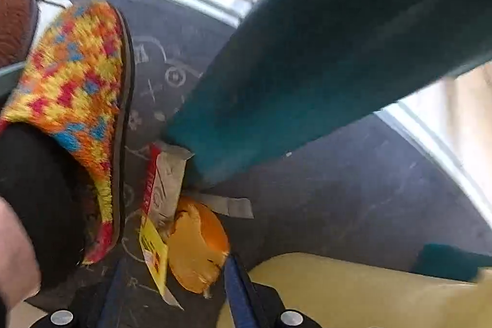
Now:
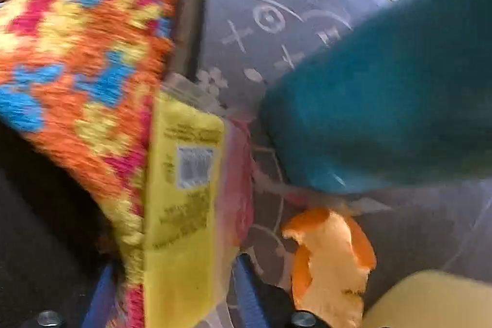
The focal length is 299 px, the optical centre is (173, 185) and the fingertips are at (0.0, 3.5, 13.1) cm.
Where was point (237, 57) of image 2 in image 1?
[150, 105]
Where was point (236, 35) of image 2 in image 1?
[150, 89]
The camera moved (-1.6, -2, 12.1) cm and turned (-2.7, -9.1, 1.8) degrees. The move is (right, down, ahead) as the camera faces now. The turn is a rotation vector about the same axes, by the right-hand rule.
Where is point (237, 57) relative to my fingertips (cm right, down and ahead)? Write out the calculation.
In image 1: (150, 105)
Lens distortion: too large to triangulate
Depth ≈ 16.2 cm
Right of the camera ≈ 3.8 cm
Down from the camera ≈ -7.5 cm
From the fingertips = (right, down, depth) − fingertips = (3.8, -7.5, 16.2) − (0.0, 3.5, 13.1) = (3.8, -11.0, 3.1) cm
Is that point where the fingertips would close? no
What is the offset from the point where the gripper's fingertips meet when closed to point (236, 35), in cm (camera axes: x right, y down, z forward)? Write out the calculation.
In image 1: (150, 89)
Lens distortion: too large to triangulate
Depth ≈ 16.1 cm
Right of the camera ≈ 3.8 cm
Down from the camera ≈ -9.1 cm
From the fingertips = (right, down, depth) − fingertips = (3.8, -9.1, 16.1) − (0.0, 3.5, 13.1) = (3.8, -12.6, 3.0) cm
Is that point where the fingertips would close? no
